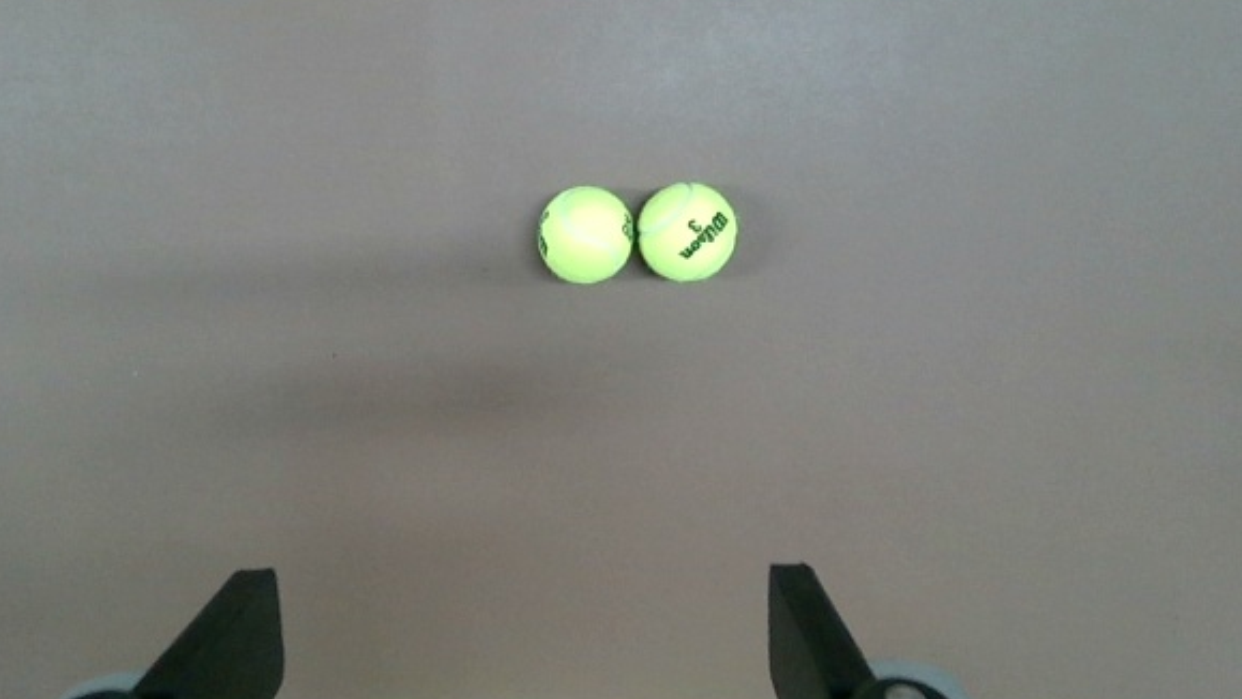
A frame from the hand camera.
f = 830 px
the tennis ball at <586, 224> width across - 63 millimeters.
estimated depth of the tennis ball at <586, 224> - 558 millimeters.
